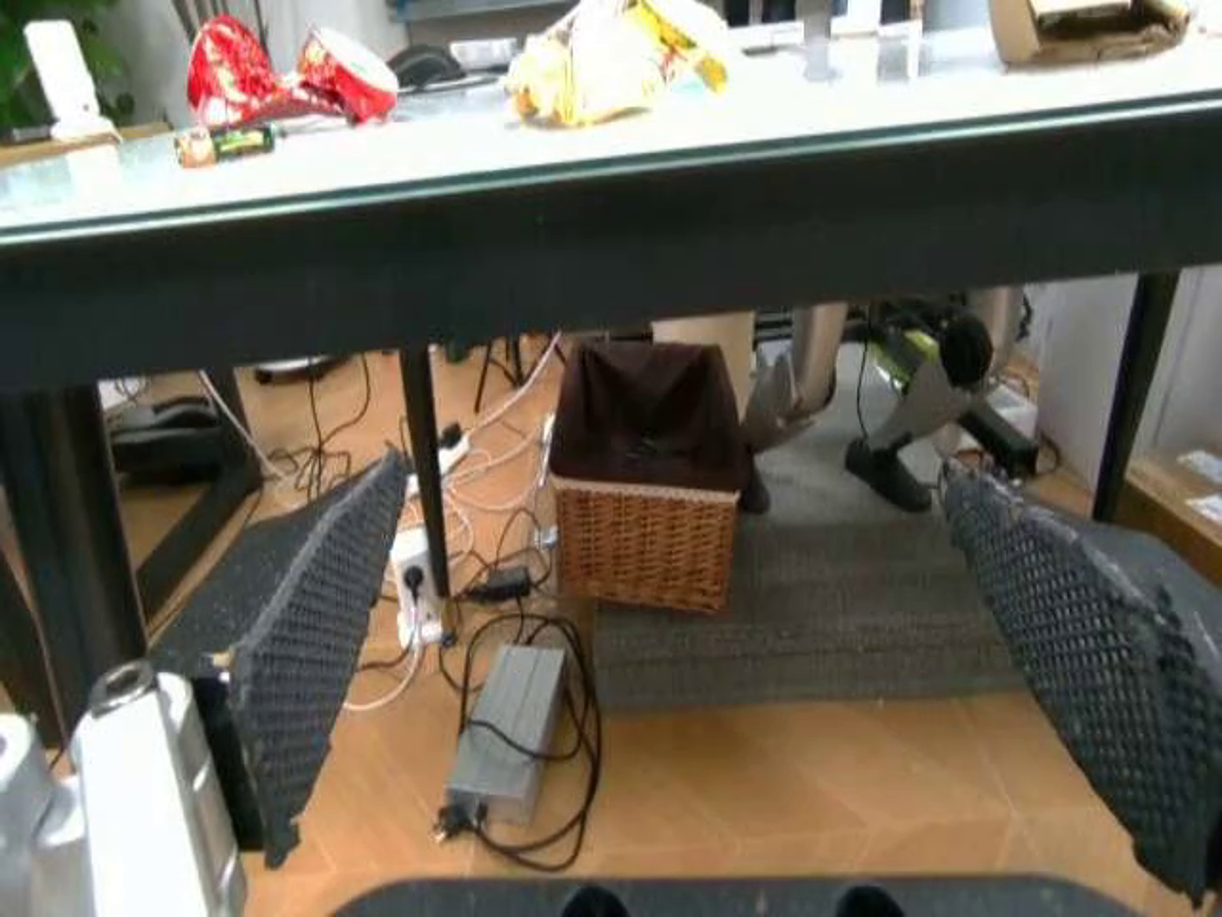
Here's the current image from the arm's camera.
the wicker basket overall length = 0.292 metres
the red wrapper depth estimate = 0.379 metres
